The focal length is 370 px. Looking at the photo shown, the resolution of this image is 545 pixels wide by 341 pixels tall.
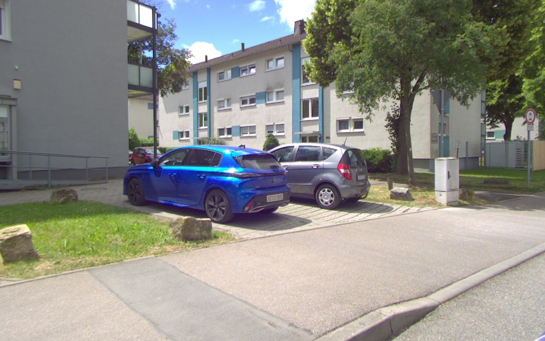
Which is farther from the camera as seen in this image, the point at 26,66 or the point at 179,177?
the point at 26,66

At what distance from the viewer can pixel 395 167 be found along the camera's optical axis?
1941 cm

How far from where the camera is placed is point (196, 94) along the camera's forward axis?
38.2m

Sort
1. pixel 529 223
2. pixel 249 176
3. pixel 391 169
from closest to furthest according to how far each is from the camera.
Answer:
pixel 249 176, pixel 529 223, pixel 391 169

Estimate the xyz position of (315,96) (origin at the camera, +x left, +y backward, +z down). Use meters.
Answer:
(-3.17, -28.05, -5.32)

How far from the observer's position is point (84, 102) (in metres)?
13.8

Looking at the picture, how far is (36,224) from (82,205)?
1795mm

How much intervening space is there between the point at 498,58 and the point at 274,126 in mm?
18654

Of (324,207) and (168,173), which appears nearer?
(168,173)

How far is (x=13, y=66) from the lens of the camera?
11743 mm

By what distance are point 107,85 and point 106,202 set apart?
7.80 metres

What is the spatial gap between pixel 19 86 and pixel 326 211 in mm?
10782

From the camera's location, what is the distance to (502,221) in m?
8.23

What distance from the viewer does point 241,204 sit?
6834 mm

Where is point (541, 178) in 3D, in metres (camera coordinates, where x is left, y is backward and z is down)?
(-12.24, -18.05, 0.35)

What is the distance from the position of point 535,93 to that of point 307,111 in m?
15.9

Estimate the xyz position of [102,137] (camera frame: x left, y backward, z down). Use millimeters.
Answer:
(6826, -14503, -1280)

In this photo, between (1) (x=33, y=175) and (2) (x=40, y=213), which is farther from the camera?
(1) (x=33, y=175)

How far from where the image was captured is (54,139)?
12.9 meters

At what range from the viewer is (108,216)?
699cm

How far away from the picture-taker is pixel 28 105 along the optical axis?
39.9 feet

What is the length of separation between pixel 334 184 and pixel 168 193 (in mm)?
3982

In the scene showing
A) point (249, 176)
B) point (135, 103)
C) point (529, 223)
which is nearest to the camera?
point (249, 176)
